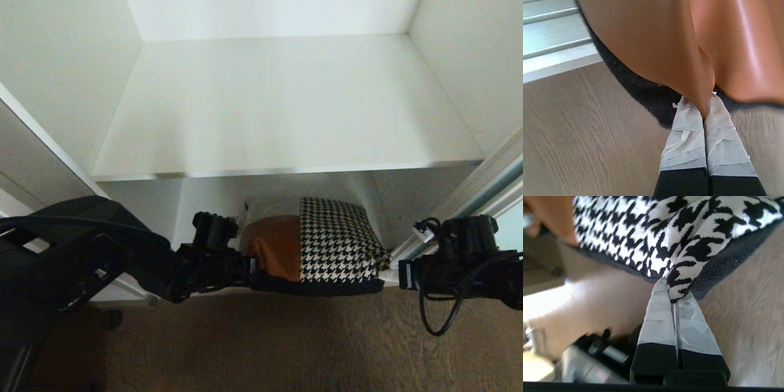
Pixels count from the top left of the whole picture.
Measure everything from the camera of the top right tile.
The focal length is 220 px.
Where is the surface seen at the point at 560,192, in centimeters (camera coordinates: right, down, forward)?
(-18.0, 18.5, 43.7)

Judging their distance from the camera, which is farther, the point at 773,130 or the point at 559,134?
the point at 773,130

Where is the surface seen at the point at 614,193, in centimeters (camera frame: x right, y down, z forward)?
(-8.3, 20.9, 47.5)

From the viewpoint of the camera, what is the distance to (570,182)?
17.29 inches

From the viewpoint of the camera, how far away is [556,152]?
0.419 metres

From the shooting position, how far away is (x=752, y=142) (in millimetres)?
560

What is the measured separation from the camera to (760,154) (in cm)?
58.0

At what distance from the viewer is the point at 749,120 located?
1.762 ft

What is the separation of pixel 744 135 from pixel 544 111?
1.506ft

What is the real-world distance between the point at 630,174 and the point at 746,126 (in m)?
0.315

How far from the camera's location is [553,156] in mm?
419

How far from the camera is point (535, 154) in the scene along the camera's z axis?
40.8cm

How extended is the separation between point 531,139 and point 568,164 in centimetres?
8.0

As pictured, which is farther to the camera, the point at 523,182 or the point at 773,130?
the point at 773,130

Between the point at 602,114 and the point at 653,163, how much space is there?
0.542 feet

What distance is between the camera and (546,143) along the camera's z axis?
410 millimetres
